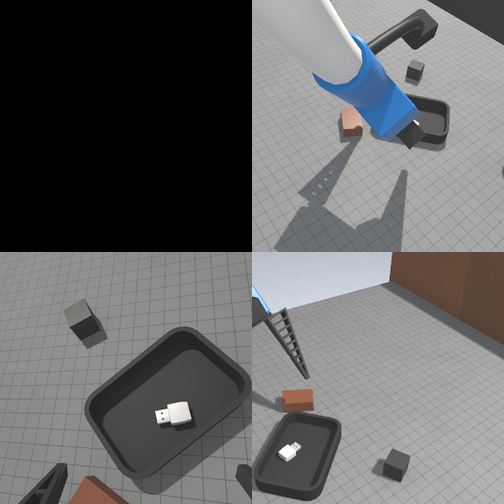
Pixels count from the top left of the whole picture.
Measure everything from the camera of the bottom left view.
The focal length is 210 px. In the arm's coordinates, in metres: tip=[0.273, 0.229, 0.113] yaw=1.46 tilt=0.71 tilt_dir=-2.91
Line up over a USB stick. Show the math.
USB stick: pixel (174, 414)
Going straight down, the gripper lands at: (162, 467)
Offset right in the image ≈ 0.015 m
Offset up in the image ≈ 0.046 m
Image right, in the arm's axes = (cos(yaw), sin(yaw)) = (cos(1.46), sin(1.46)) = (0.111, 0.994)
Image up, in the arm's axes = (-sin(yaw), cos(yaw)) = (-0.994, 0.111)
Move = offset right · image right + offset up · image up = 0.015 · (0.111, 0.994) + 0.046 · (-0.994, 0.111) = (-0.044, 0.020) m
New position = tip + move = (0.273, 0.229) + (-0.044, 0.020) = (0.229, 0.249) m
Length of the move = √((-0.044)² + 0.020²) = 0.048 m
Already lined up (within 0.02 m)? 0.048 ≥ 0.02, so no
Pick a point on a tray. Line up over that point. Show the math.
Tray: pixel (158, 386)
Going straight down, the gripper lands at: (162, 467)
Offset right in the image ≈ 0.000 m
Offset up in the image ≈ 0.078 m
Image right, in the arm's axes = (cos(yaw), sin(yaw)) = (cos(1.46), sin(1.46)) = (0.111, 0.994)
Image up, in the arm's axes = (-sin(yaw), cos(yaw)) = (-0.994, 0.111)
Move = offset right · image right + offset up · image up = 0.000 · (0.111, 0.994) + 0.078 · (-0.994, 0.111) = (-0.078, 0.009) m
New position = tip + move = (0.273, 0.229) + (-0.078, 0.009) = (0.195, 0.238) m
Length of the move = √((-0.078)² + 0.009²) = 0.079 m
Already lined up (within 0.02 m)? 0.079 ≥ 0.02, so no
